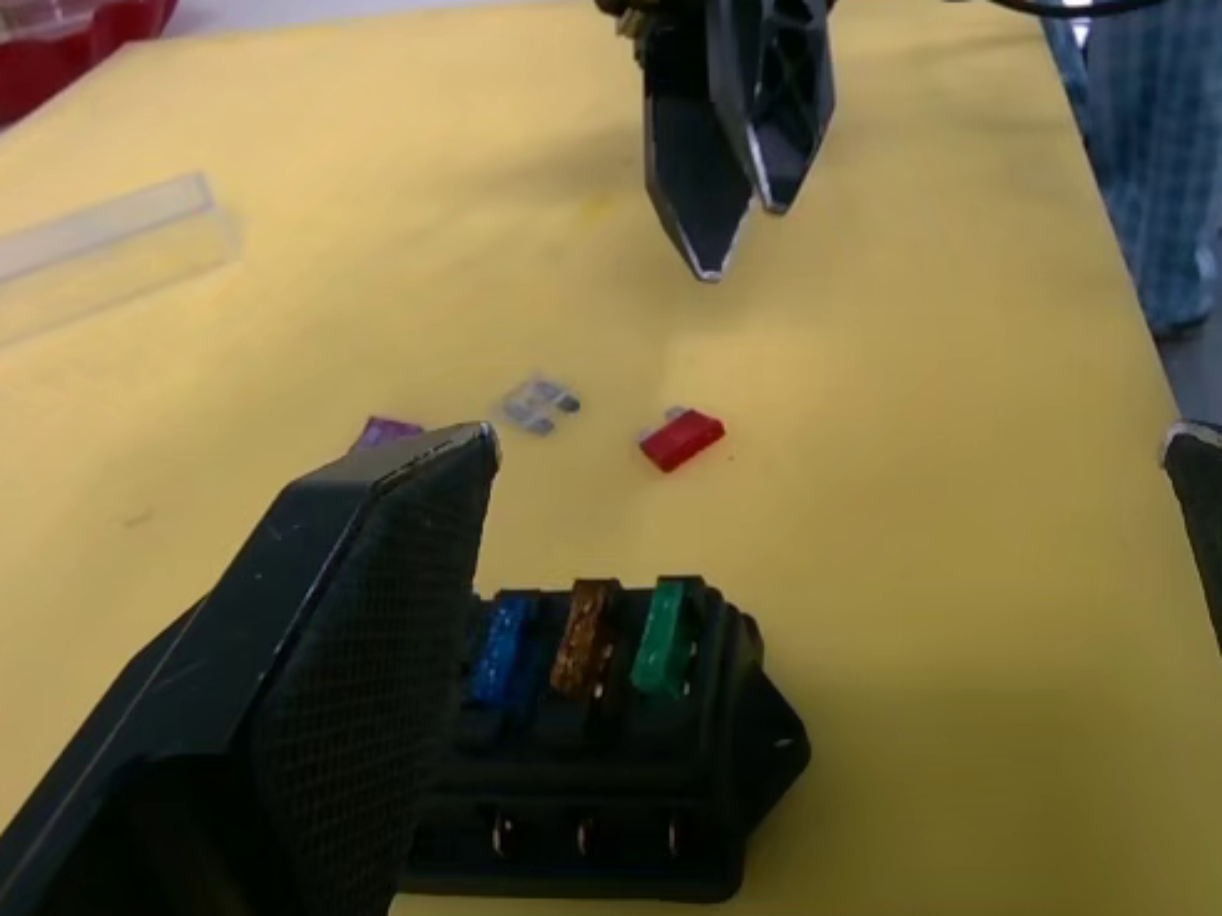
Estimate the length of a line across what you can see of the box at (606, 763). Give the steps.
Real size ≈ 5.1 cm
Edges: (603, 897), (612, 581)
Size in the image = sqrt((612 - 603)^2 + (897 - 581)^2) = 316 px
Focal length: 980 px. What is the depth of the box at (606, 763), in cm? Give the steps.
Depth = focal length * real size / size in the image = 980 * 5.1 / 316 = 15.8 cm
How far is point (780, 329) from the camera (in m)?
0.281
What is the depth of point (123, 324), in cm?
34.6
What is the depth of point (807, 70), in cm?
23.1
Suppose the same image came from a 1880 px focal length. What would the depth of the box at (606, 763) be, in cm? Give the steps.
Depth = focal length * real size / size in the image = 1880 * 5.1 / 316 = 30.3 cm
